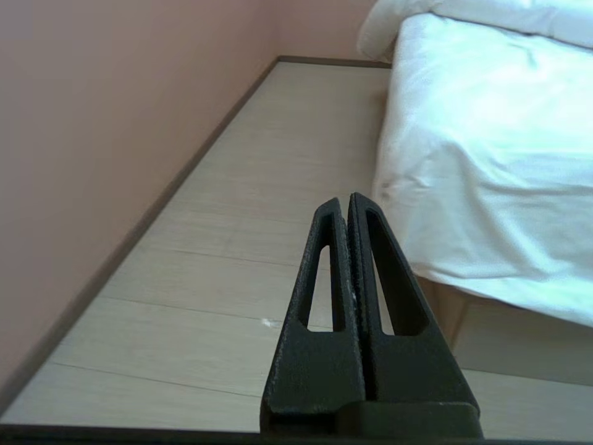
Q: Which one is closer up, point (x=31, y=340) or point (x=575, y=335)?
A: point (x=575, y=335)
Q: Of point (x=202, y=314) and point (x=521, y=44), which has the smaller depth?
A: point (x=521, y=44)
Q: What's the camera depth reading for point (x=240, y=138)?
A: 176.6 cm
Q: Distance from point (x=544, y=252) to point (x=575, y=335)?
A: 27.7 cm
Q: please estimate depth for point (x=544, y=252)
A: 58.0 cm
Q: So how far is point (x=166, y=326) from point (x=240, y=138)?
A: 101.0 cm
